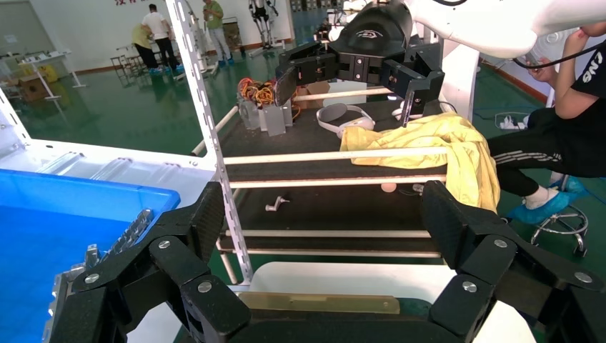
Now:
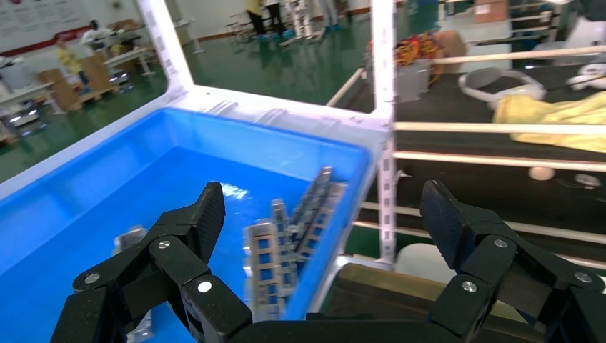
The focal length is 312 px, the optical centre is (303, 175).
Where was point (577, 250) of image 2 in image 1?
[413, 245]
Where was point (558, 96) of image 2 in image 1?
[386, 125]
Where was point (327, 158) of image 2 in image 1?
[146, 203]
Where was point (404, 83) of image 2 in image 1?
[270, 119]
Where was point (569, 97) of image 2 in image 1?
[392, 126]
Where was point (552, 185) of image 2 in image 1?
[397, 195]
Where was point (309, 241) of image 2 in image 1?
hidden
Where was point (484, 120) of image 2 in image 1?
[334, 148]
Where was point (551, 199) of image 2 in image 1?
[397, 206]
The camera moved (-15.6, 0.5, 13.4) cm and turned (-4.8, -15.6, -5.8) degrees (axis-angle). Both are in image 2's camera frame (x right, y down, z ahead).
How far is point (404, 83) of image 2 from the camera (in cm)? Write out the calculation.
Same point in image 1: (270, 119)
Lens distortion: small
With the camera's turn undone = (270, 119) rotated by (4.8, 15.6, 5.8) degrees = (363, 92)
Disparity in x = 363 − 404 = -41 px
Pixels from centre = 363 − 303 = 60 px
Depth = (focal length × move right − pixels from centre × move ahead) / disparity = (312 × (-15.6) − 60 × 13.4) / (-41) = (-4867.2 − 804) / (-41) = -5671.2 / (-41) = 138.3 cm
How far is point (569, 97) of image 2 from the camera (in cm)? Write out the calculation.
Same point in image 1: (392, 126)
Lens distortion: small
With the camera's turn undone = (392, 126) rotated by (4.8, 15.6, 5.8) degrees = (504, 106)
Disparity in x = 504 − 569 = -65 px
Pixels from centre = 504 − 303 = 201 px
Depth = (focal length × move right − pixels from centre × move ahead) / disparity = (312 × (-15.6) − 201 × 13.4) / (-65) = (-4867.2 − 2693.4) / (-65) = -7560.6 / (-65) = 116.3 cm
